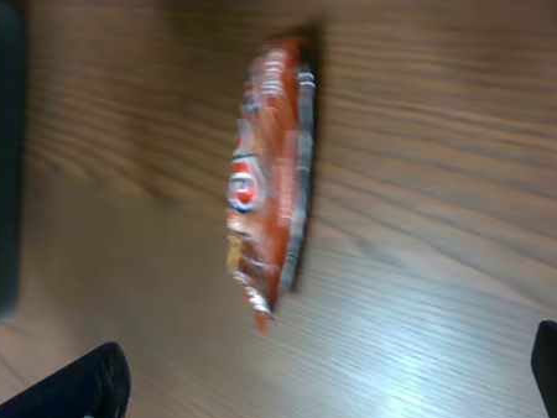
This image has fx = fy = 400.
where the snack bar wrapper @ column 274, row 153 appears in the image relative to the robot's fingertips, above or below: above
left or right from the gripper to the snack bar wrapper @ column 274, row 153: left
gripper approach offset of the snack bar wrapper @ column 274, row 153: 15.6 centimeters
